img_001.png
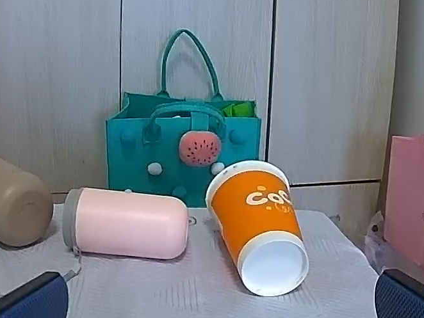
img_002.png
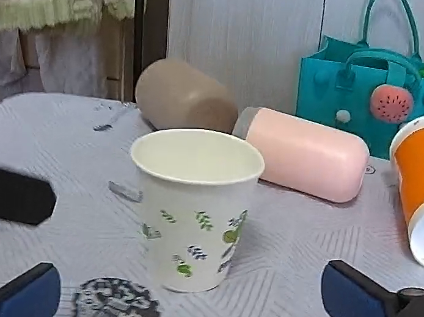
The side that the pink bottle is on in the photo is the right.
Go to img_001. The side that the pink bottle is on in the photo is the left.
